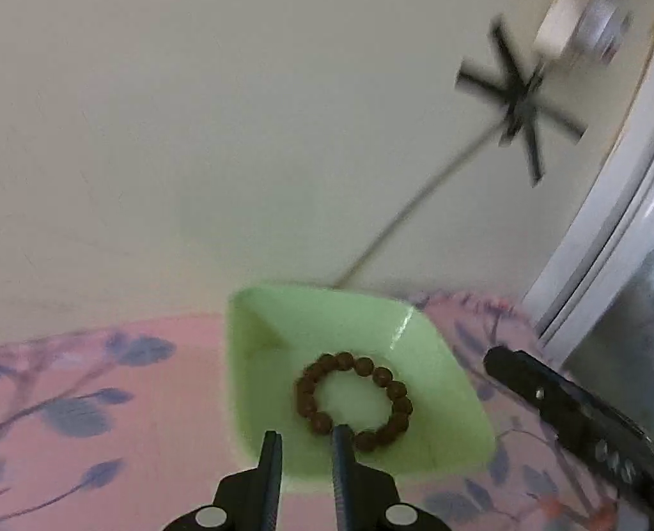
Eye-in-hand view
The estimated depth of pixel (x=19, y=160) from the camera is 17 centimeters.
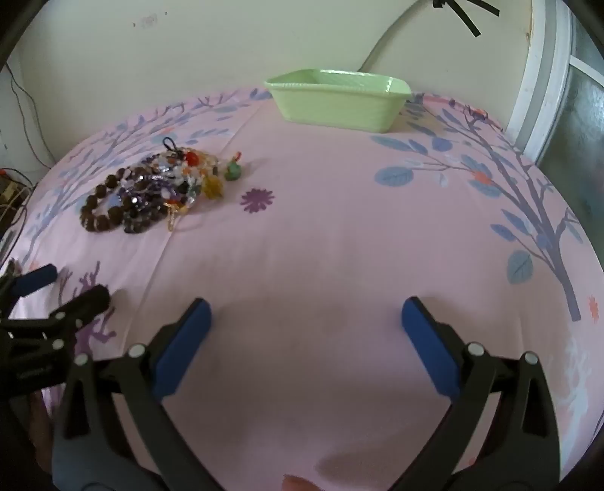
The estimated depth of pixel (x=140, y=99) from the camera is 34 centimeters.
